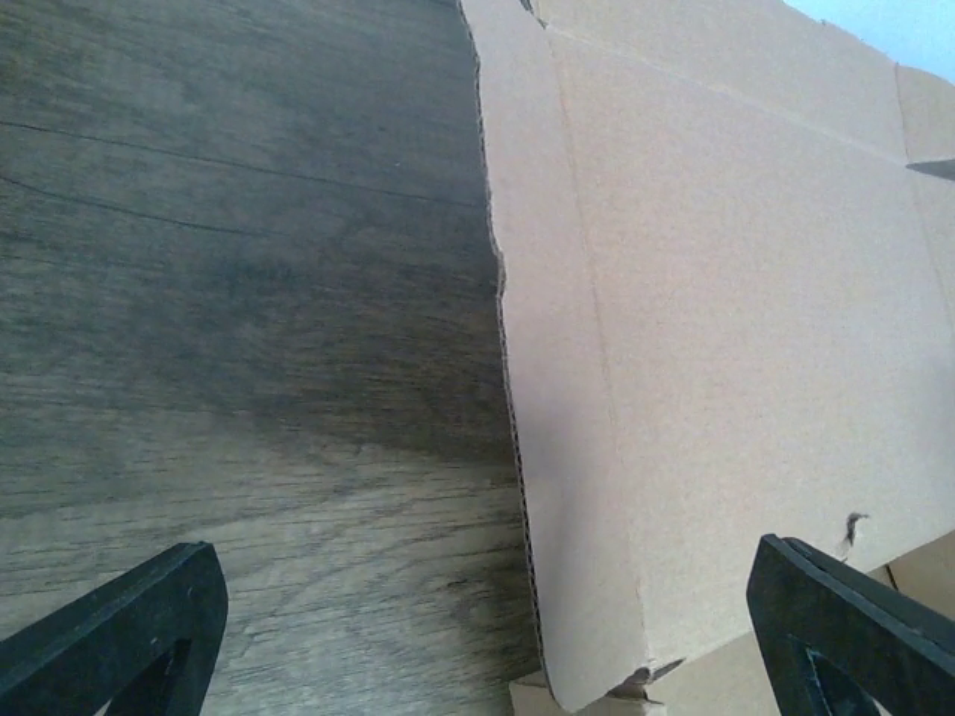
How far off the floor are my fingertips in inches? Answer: 5.1
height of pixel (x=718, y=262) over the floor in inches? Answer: 3.8
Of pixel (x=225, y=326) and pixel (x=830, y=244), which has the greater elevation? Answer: pixel (x=830, y=244)
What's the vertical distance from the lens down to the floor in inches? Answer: 8.7
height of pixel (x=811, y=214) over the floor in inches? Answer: 3.7
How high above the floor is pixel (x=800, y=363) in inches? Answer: 3.4
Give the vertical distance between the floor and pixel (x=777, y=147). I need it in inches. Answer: 3.9
